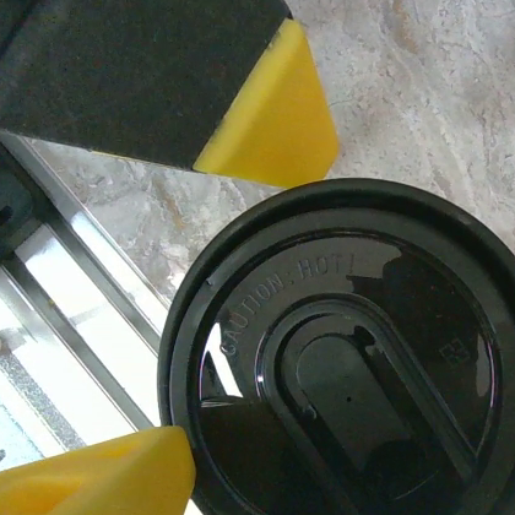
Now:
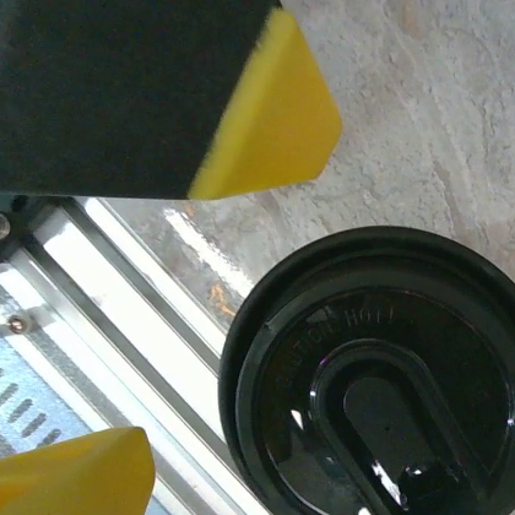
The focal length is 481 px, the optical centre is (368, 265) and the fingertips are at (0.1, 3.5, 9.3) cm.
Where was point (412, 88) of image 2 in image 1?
[410, 100]
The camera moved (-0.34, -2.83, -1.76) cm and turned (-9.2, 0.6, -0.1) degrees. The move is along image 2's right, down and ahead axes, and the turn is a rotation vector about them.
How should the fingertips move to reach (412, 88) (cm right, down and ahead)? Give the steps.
In image 1: (410, 100)
Lens distortion: small
With the camera's turn undone = (410, 100) rotated by (9.2, -0.6, 0.1) degrees = (408, 8)
Disparity in y = 8 - 88 = -80 px
Pixels from centre = 8 - 265 = -257 px
Depth = (focal length * move down - pixels from centre * move ahead) / disparity = (481 * (-2.83) - (-257) * (-1.76)) / (-80) = (-1361.23 - 452.32) / (-80) = -1813.55 / (-80) = 22.7 cm
Right of the camera = (x - centre x) * depth / focal length = (412 - 368) * 22.7 / 481 = 2.1 cm
Down from the camera = (y - centre y) * depth / focal length = (88 - 265) * 22.7 / 481 = -8.4 cm
From the fingertips = (right, down, depth) - fingertips = (2.1, -8.4, 22.7) - (0.1, 3.5, 9.3) = (2.0, -11.9, 13.4) cm
Between the fingers? no
